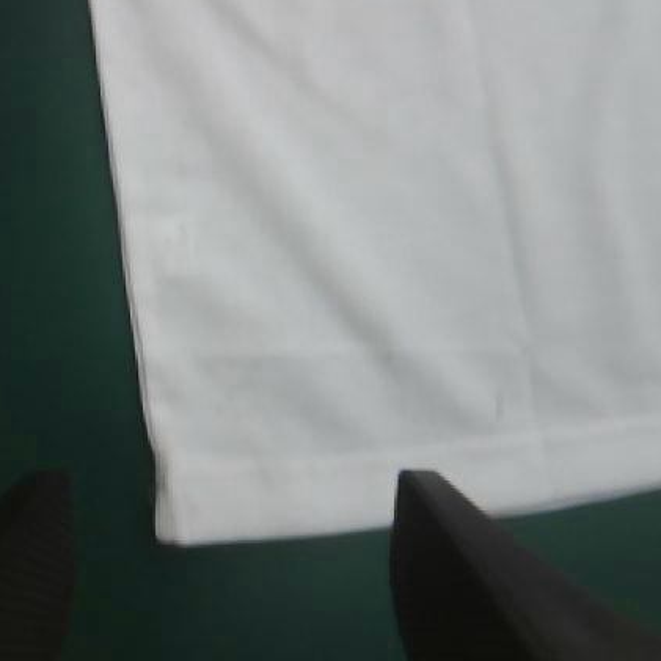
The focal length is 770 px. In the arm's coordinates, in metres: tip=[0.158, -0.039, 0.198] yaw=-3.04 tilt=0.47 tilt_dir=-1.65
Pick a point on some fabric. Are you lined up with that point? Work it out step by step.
Fabric: at (430, 214)
Spot straight below the gripper: (201, 458)
Offset right in the picture ≈ 0.083 m
Offset up in the picture ≈ 0.080 m
Picture right, in the arm's axes = (cos(yaw), sin(yaw)) = (cos(-3.04), sin(-3.04)) = (-0.995, -0.101)
Picture up, in the arm's axes = (-sin(yaw), cos(yaw)) = (0.101, -0.995)
Move = offset right · picture right + offset up · picture up = 0.083 · (-0.995, -0.101) + 0.080 · (0.101, -0.995) = (-0.075, -0.088) m
New position = tip + move = (0.158, -0.039) + (-0.075, -0.088) = (0.083, -0.127) m
Distance to move = √((-0.075)² + (-0.088)²) = 0.116 m
Lined up (within 0.02 m)? 0.116 ≥ 0.02, so no
